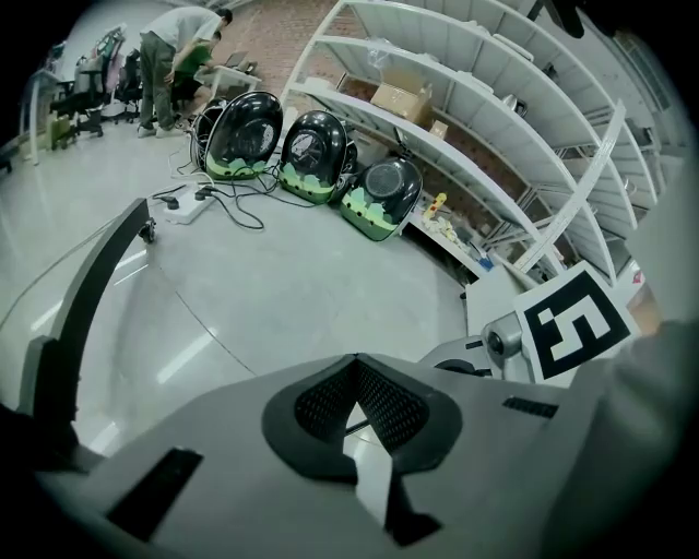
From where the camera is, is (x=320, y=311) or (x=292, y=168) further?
(x=292, y=168)

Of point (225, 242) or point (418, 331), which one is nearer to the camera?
point (225, 242)

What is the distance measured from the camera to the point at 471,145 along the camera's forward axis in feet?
3.42

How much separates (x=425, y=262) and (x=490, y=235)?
95.9 cm

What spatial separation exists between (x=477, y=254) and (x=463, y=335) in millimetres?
723

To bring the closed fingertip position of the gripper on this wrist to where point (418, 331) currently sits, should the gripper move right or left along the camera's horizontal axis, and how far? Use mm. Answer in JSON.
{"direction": "right", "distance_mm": 204}

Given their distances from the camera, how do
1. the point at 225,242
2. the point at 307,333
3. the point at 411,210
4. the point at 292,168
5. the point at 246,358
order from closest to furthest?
the point at 246,358 → the point at 307,333 → the point at 225,242 → the point at 292,168 → the point at 411,210

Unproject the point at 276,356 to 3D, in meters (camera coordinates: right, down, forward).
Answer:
(-0.137, 0.146, 0.267)

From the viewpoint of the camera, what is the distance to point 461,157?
0.70 metres

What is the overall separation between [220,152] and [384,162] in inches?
27.82

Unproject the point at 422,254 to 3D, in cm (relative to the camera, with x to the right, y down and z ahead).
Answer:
(47.1, -14.1, 107.4)

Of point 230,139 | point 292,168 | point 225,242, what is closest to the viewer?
point 225,242

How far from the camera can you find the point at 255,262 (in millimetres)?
386

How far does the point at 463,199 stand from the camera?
4.254ft

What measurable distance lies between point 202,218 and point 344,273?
480 millimetres

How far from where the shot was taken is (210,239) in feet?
1.17

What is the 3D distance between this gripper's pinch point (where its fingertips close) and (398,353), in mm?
341

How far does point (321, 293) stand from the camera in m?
0.42

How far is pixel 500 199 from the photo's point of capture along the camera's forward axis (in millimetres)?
704

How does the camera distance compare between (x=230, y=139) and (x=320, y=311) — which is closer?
(x=320, y=311)

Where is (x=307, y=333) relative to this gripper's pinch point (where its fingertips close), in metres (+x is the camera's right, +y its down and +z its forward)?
(-0.102, 0.067, 0.218)

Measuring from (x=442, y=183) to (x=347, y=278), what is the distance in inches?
56.17

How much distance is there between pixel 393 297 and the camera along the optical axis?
0.56 m

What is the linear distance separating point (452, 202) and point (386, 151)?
929mm

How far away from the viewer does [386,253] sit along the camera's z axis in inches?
31.17

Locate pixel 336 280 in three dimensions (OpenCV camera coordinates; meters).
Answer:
(-0.047, 0.013, 0.487)

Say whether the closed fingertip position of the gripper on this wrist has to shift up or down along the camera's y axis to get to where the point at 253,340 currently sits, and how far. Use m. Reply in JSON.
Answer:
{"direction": "down", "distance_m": 0.065}
